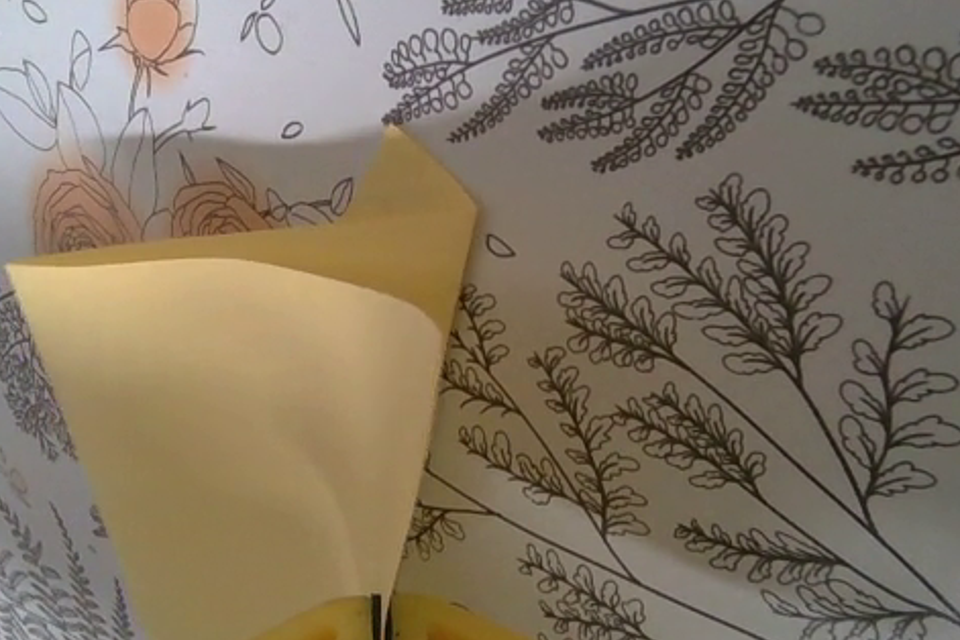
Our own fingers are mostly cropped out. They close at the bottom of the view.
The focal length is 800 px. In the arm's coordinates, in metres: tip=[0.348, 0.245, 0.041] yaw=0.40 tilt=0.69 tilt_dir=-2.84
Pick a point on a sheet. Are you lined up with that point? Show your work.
Sheet: at (243, 437)
Where the gripper would land if lowered straight down: (505, 522)
Error right in the picture ≈ -0.051 m
Error up in the picture ≈ -0.001 m
Picture right, in the arm's axes = (cos(yaw), sin(yaw)) = (cos(0.40), sin(0.40)) = (0.921, 0.389)
Picture up, in the arm's axes = (-sin(yaw), cos(yaw)) = (-0.389, 0.921)
Move = error right × picture right + error up × picture up = -0.051 × (0.921, 0.389) + (-0.001) × (-0.389, 0.921) = (-0.047, -0.021) m
Target = tip + move = (0.348, 0.245) + (-0.047, -0.021) = (0.301, 0.224) m
Length of the move = √((-0.047)² + (-0.021)²) = 0.051 m
Lined up (within 0.02 m)? 0.051 ≥ 0.02, so no
